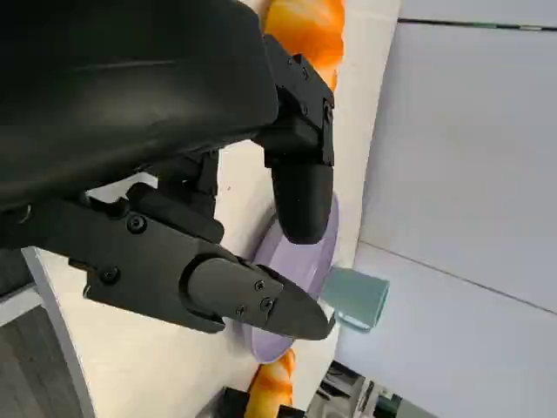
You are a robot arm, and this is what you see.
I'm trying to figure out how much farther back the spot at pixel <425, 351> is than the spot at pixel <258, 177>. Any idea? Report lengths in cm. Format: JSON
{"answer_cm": 41.2}

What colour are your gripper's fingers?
Black

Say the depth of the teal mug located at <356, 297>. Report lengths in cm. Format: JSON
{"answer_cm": 55.5}

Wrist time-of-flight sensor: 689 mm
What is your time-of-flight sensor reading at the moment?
The time-of-flight sensor reads 689 mm.

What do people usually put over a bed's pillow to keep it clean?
A pillowcase

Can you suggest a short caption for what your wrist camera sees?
Robot gripper reaching over a table

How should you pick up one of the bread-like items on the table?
Close the gripper gently around its middle so it doesn't get squashed.

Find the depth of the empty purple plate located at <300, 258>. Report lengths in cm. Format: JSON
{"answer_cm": 42.9}

